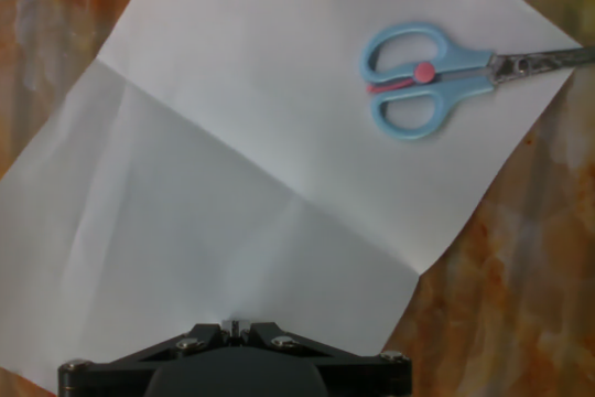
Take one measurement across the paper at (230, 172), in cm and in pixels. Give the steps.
Actual span ≈ 21.2 cm
Edges: (86, 73), (410, 296)
Span in pixels = √((410 − 86)² + (296 − 73)²) = 393 px
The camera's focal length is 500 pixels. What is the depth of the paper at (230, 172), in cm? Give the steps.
Depth = focal length × actual span / span in pixels = 500 × 21.2 / 393 = 27.0 cm
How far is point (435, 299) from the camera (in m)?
0.278
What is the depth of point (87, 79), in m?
0.261
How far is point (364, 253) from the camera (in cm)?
27.3
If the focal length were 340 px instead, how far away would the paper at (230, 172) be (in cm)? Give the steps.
Depth = focal length × actual span / span in pixels = 340 × 21.2 / 393 = 18.3 cm
